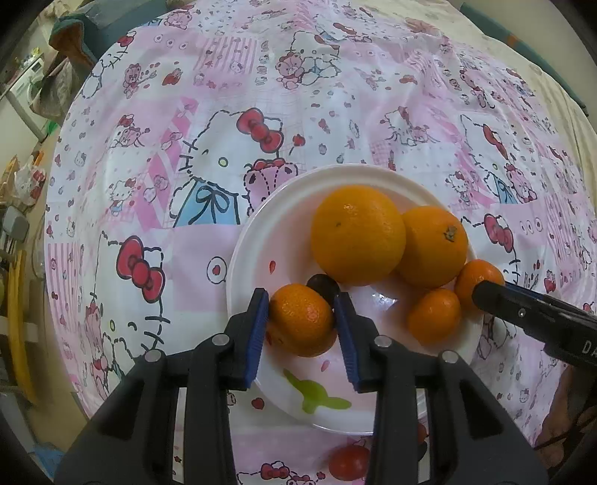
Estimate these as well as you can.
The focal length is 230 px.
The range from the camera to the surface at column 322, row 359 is 142 millimetres.
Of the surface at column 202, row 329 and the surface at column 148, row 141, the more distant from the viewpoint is the surface at column 148, row 141.
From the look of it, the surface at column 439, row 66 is 265 millimetres from the camera.
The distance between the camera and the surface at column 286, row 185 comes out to 157 millimetres.
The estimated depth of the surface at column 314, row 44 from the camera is 236 millimetres.
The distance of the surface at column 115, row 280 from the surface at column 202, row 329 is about 72 millimetres.
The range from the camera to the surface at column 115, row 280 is 119 millimetres.
